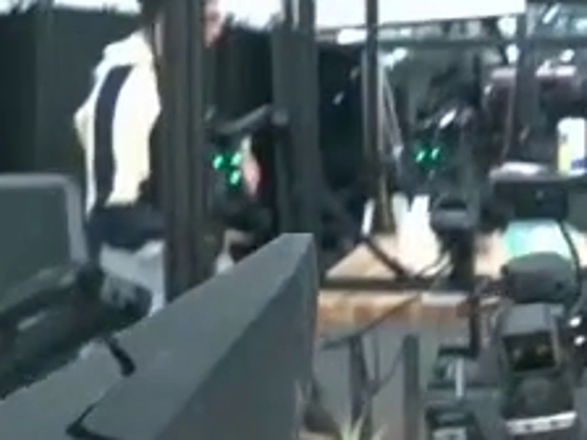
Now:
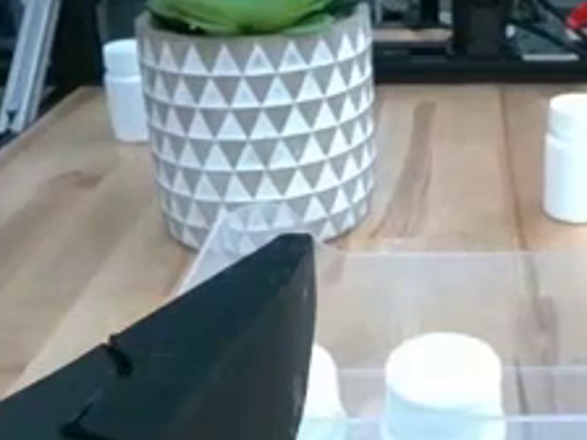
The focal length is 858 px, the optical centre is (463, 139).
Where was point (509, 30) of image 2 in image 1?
out of view
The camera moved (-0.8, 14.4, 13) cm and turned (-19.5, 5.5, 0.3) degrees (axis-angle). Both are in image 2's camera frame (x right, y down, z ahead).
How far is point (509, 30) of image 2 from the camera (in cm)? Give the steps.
In image 1: out of view, so can't triangulate
Depth by eye ≈ 77.7 cm
